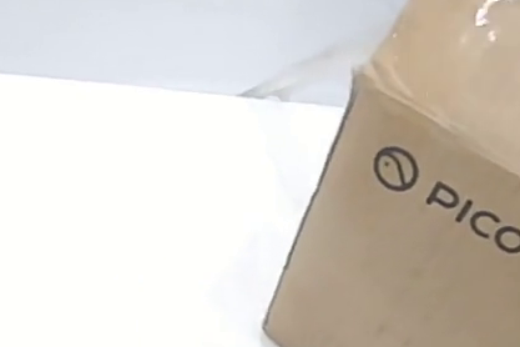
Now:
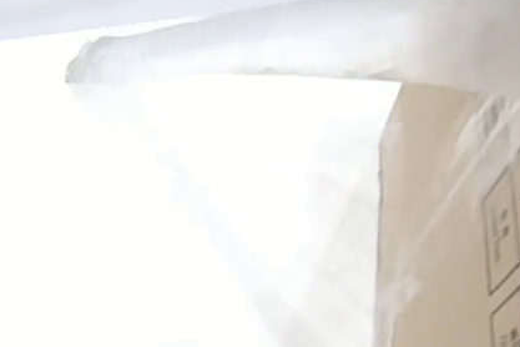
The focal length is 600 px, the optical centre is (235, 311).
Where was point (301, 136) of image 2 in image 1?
hidden
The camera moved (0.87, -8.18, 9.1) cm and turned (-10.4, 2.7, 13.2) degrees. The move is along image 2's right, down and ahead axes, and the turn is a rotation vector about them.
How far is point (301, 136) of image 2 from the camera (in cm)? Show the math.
Same point in image 1: hidden, so can't triangulate
Depth by eye ≈ 31.9 cm
